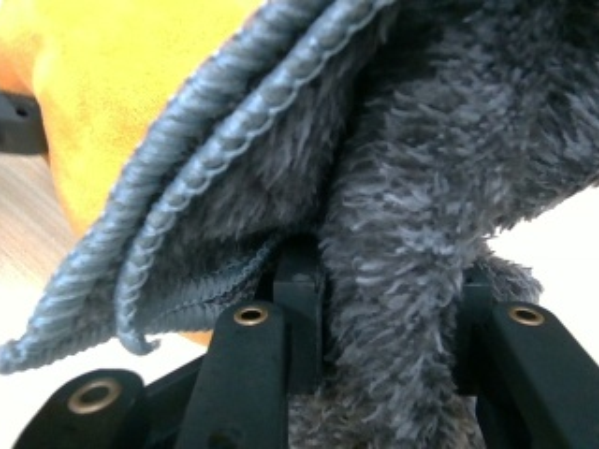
The z-distance from the camera to pixel <386, 307> is 7.1 centimeters.
Pixel <525, 75> appears at a camera distance of 6.4 centimeters.
Pixel <452, 206> lies at roughly 6.8 centimeters from the camera.
Pixel <536, 425> and pixel <575, 247> differ in depth, and the closer of them is pixel <536, 425>.
Pixel <326, 399> appears at a camera distance of 8.0 centimeters.
Between pixel <575, 247> and pixel <536, 425>, the distance is 17.1 centimeters.
